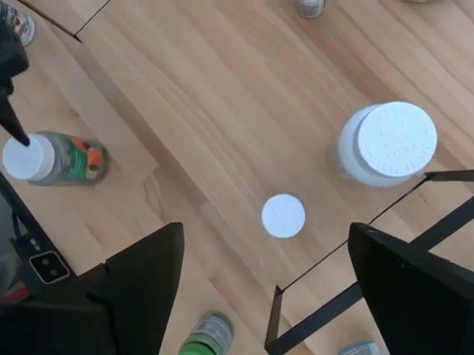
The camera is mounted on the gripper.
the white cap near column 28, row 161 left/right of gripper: Left
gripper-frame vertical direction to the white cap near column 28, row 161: Down
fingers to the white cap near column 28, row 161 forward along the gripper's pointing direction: 22.5 cm
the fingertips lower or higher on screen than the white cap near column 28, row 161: Lower
